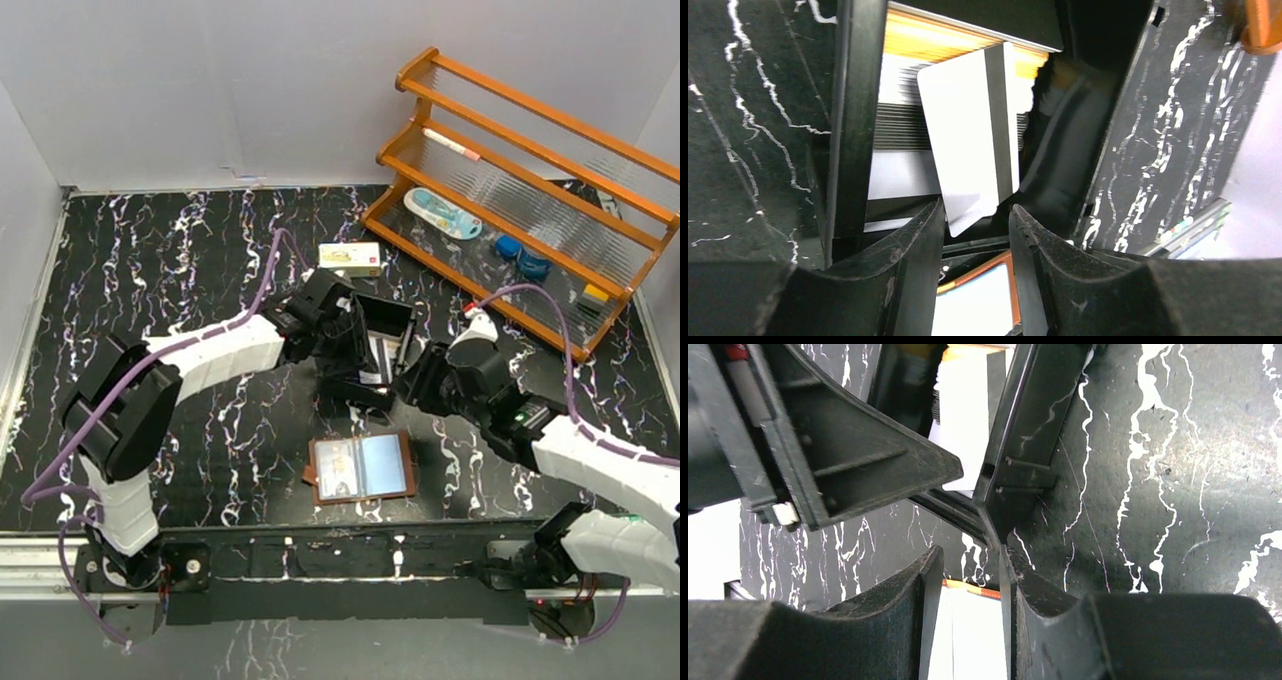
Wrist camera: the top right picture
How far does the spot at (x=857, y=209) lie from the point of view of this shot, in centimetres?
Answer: 9.2cm
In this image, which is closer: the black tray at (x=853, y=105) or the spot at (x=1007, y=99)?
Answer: The black tray at (x=853, y=105)
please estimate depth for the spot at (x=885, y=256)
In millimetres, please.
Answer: 80mm
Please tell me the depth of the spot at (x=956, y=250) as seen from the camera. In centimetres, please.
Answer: 15.9cm
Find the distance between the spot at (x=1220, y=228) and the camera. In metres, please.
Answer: 0.580m
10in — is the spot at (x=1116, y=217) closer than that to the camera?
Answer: No
